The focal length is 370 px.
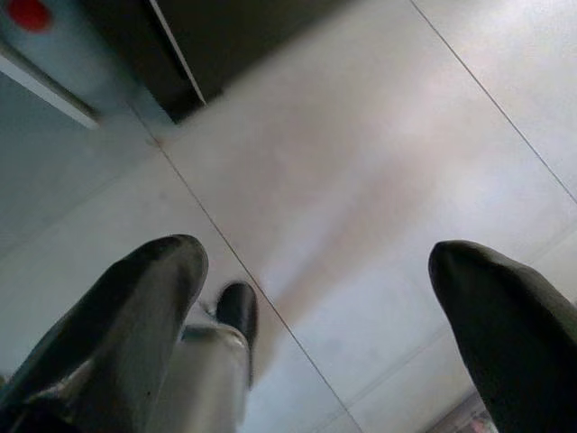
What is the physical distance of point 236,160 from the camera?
0.642 metres

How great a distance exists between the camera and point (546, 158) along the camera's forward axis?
2.132 feet

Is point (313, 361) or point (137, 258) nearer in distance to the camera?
point (137, 258)

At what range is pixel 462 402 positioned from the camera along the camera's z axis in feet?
1.976

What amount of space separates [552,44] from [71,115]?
0.854m

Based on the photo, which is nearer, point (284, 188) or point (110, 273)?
point (110, 273)

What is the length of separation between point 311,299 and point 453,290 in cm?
54.6

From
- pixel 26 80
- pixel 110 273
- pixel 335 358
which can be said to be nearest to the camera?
pixel 110 273

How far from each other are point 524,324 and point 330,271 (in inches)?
22.30

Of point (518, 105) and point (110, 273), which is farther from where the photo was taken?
point (518, 105)

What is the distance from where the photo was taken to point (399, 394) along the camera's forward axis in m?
0.608

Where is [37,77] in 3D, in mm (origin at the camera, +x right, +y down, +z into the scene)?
(-352, -189, 502)

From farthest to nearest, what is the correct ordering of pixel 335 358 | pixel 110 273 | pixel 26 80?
pixel 335 358, pixel 26 80, pixel 110 273

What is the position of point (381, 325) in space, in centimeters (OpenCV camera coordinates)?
(15.6, 19.0, 61.8)

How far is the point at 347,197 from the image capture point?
0.634 meters

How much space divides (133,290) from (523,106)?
772 millimetres

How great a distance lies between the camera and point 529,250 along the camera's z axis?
0.636 meters

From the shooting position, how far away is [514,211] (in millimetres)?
643

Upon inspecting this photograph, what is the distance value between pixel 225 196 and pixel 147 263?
0.571 m

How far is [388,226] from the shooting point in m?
0.631

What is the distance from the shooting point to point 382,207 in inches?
24.93

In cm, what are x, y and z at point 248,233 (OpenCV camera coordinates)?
(-7.2, 3.5, 63.2)

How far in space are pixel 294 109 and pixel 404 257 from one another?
32.3 cm
